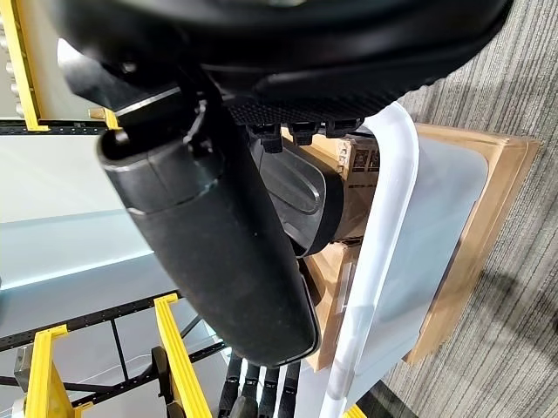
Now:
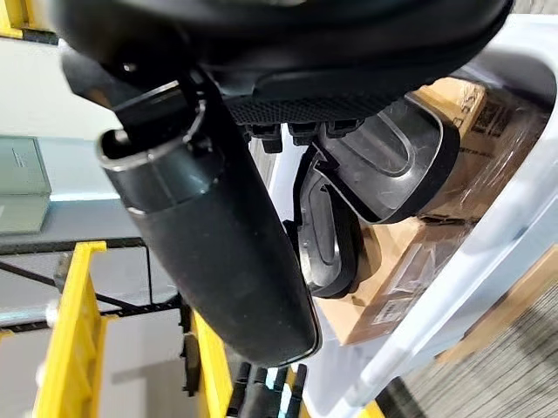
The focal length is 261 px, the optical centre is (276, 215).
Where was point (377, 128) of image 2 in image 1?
[291, 177]
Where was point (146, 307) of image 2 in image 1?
[121, 386]
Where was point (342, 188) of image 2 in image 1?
hidden
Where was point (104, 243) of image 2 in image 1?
[64, 326]
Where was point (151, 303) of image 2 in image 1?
[126, 379]
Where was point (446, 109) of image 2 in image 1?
[329, 160]
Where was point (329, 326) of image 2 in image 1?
hidden
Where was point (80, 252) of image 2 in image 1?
[40, 341]
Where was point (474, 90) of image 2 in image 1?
[344, 144]
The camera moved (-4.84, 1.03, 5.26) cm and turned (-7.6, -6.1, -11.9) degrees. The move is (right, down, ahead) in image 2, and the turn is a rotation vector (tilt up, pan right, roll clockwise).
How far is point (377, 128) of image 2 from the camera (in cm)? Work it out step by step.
In image 1: (291, 177)
Lens distortion: small
Without the rotation = (291, 177) rotated by (7.6, 6.1, 11.9) degrees = (331, 147)
Shift in x = 331 - 377 = -46 px
Pixels from centre = 331 - 276 = 55 px
Depth = (focal length · move right - pixels from centre · move ahead) / shift = (261 · (-4.84) - 55 · 5.26) / (-46) = (-1263.24 - 289.3) / (-46) = -1552.54 / (-46) = 33.8 cm
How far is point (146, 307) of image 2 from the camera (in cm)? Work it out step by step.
In image 1: (121, 386)
Lens distortion: small
Without the rotation = (121, 386) rotated by (7.6, 6.1, 11.9) degrees = (140, 305)
Shift in x = 140 - 146 = -6 px, too small to triangulate
Depth ≈ 122.7 cm
